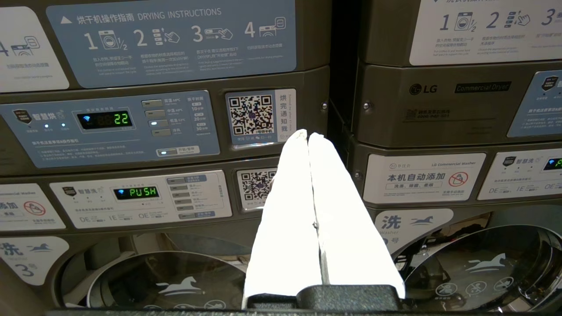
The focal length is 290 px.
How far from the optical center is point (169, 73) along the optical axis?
14.83 inches

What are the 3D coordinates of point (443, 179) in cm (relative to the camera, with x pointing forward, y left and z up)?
(50.9, -28.1, -3.0)

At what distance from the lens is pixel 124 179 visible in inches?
18.41

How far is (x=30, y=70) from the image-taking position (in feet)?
1.198

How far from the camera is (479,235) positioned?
0.624 m

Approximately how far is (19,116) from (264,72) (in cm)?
34.7

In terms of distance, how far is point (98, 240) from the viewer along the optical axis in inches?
21.72

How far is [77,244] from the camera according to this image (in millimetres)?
557

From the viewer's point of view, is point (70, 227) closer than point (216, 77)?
No

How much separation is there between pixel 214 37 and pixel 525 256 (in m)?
0.817

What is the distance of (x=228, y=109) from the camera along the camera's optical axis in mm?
414

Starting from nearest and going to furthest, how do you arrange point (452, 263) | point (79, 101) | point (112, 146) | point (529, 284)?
point (79, 101)
point (112, 146)
point (452, 263)
point (529, 284)

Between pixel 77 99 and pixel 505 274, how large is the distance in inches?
37.47

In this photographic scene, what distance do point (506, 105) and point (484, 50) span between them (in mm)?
103

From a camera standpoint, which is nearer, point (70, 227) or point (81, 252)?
point (70, 227)

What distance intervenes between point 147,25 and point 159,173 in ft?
0.722

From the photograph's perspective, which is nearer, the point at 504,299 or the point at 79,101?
the point at 79,101

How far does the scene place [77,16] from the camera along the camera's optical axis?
33.3cm

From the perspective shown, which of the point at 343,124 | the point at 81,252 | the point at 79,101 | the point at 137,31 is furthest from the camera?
the point at 81,252

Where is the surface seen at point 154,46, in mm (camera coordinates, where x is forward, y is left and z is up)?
(357, 157, 142)

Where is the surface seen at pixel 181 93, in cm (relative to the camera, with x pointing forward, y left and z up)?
(39.2, 13.5, 9.3)

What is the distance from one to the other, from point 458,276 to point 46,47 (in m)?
0.900

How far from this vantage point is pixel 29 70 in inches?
14.41
